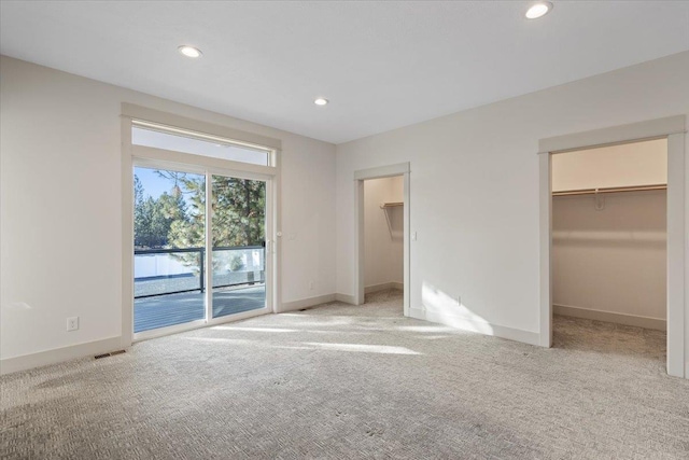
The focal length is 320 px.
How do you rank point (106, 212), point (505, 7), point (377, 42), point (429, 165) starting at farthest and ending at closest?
point (429, 165)
point (106, 212)
point (377, 42)
point (505, 7)

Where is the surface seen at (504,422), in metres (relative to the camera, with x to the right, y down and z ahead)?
(1.06, 1.27, 2.14)

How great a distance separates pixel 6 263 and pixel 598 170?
667cm

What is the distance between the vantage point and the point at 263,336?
12.7 feet

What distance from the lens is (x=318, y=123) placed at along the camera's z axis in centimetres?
469

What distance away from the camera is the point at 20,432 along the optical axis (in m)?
2.06

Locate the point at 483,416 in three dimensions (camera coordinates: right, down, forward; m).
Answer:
(0.95, 1.27, 2.21)

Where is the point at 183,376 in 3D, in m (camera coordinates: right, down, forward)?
(-1.41, 1.28, 2.84)

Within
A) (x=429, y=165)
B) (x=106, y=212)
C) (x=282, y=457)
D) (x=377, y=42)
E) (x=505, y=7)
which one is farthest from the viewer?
(x=429, y=165)

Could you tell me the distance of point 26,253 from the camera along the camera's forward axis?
2953 millimetres

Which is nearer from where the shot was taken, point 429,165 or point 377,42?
point 377,42

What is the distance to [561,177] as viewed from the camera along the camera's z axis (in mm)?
4629

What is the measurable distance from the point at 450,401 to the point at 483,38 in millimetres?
2842

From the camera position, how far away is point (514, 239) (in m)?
3.74

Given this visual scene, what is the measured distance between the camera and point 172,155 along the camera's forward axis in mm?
3865

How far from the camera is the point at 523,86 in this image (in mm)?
3480

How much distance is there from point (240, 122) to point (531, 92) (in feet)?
12.0

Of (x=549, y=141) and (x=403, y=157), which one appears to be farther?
(x=403, y=157)

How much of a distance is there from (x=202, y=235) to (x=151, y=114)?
5.03 ft

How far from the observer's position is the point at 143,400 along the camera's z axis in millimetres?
2439

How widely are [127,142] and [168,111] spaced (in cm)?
62

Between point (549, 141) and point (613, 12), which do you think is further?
point (549, 141)

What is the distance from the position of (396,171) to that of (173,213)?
3.12 m
